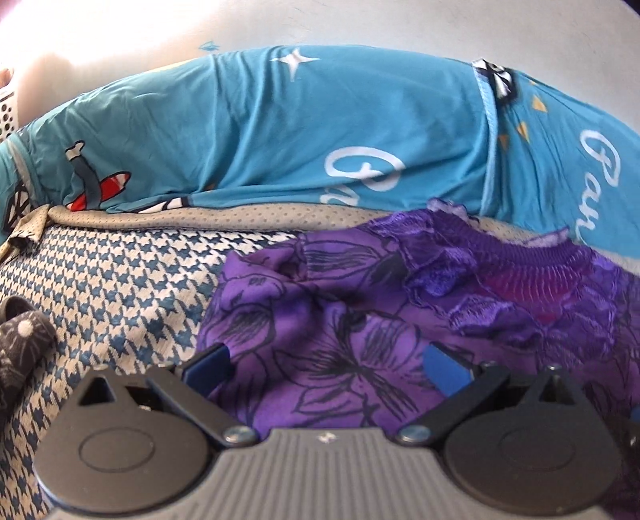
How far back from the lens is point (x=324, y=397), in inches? 5.8 inches
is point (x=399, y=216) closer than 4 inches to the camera no
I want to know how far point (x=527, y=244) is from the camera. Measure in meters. 0.233 meters
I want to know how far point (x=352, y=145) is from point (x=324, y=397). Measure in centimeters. 22.6 centimeters
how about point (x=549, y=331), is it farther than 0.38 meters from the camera no
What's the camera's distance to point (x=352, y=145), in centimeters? 26.8 centimeters
